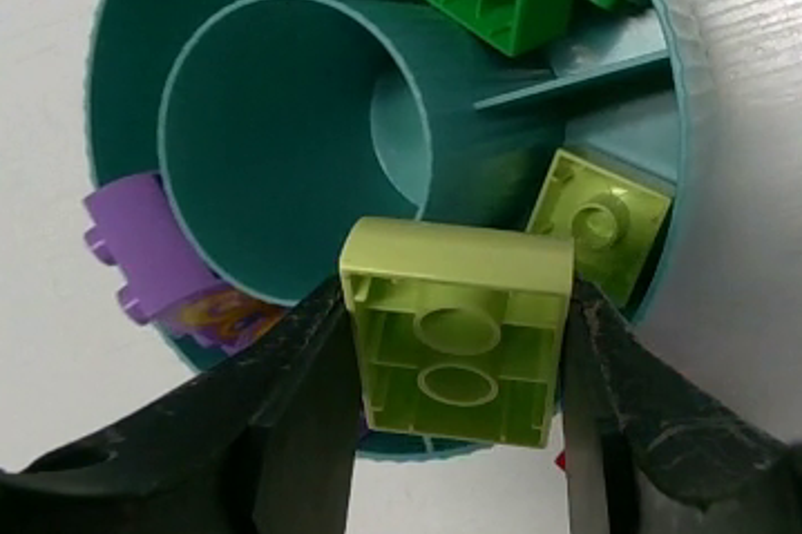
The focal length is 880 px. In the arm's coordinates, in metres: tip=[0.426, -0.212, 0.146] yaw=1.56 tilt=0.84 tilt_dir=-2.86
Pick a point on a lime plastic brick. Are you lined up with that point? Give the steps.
Lime plastic brick: pixel (459, 304)
Going straight down, the gripper lands at: (463, 299)
Error right in the picture ≈ 0.006 m
Error up in the picture ≈ 0.003 m
Picture right, in the arm's axes = (cos(yaw), sin(yaw)) = (cos(1.56), sin(1.56)) = (0.011, 1.000)
Picture up, in the arm's axes = (-sin(yaw), cos(yaw)) = (-1.000, 0.011)
Move = error right * picture right + error up * picture up = 0.006 * (0.011, 1.000) + 0.003 * (-1.000, 0.011) = (-0.003, 0.006) m
New position = tip + move = (0.426, -0.212) + (-0.003, 0.006) = (0.423, -0.206) m
Length of the move = sqrt((-0.003)^2 + 0.006^2) = 0.007 m
Lined up (within 0.02 m)? 0.007 < 0.02, so yes
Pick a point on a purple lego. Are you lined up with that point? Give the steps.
Purple lego: pixel (137, 235)
Going straight down, the gripper lands at: (463, 299)
Error right in the picture ≈ -0.076 m
Error up in the picture ≈ 0.006 m
Picture right, in the arm's axes = (cos(yaw), sin(yaw)) = (cos(1.56), sin(1.56)) = (0.011, 1.000)
Picture up, in the arm's axes = (-sin(yaw), cos(yaw)) = (-1.000, 0.011)
Move = error right * picture right + error up * picture up = -0.076 * (0.011, 1.000) + 0.006 * (-1.000, 0.011) = (-0.007, -0.076) m
New position = tip + move = (0.426, -0.212) + (-0.007, -0.076) = (0.419, -0.288) m
Length of the move = sqrt((-0.007)^2 + (-0.076)^2) = 0.076 m
Lined up (within 0.02 m)? 0.076 >= 0.02, so no
